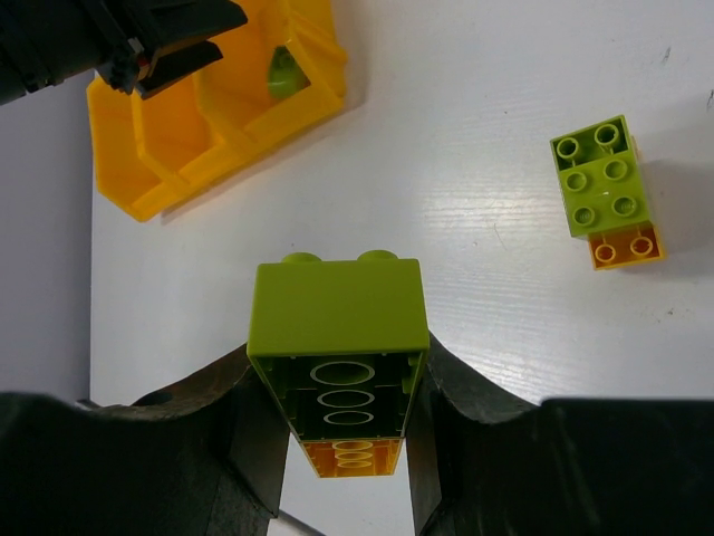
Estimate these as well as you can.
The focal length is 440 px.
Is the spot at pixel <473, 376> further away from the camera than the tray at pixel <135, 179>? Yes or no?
no
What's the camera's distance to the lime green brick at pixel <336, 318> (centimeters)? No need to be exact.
Estimated at 8 centimeters.
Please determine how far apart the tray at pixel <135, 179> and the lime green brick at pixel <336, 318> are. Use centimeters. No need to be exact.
Estimated: 59 centimeters.
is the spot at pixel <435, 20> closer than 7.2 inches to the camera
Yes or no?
no
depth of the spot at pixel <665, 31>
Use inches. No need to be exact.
Close to 10 inches.
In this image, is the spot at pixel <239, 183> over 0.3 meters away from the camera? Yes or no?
yes
